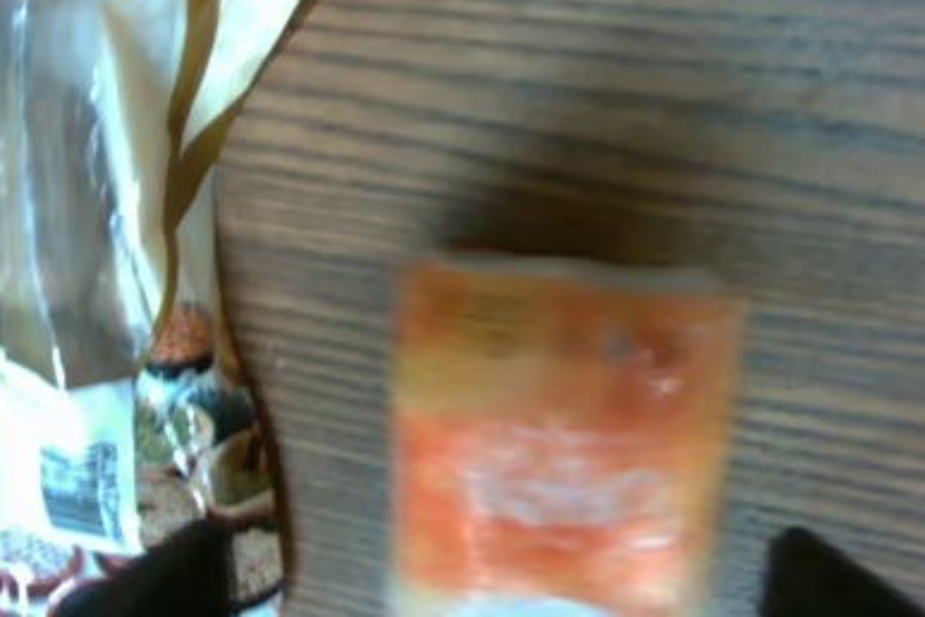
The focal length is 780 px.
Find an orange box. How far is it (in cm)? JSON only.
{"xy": [565, 393], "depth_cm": 12.1}
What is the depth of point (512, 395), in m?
0.124
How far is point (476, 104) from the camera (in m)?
0.141
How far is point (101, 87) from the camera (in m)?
0.128
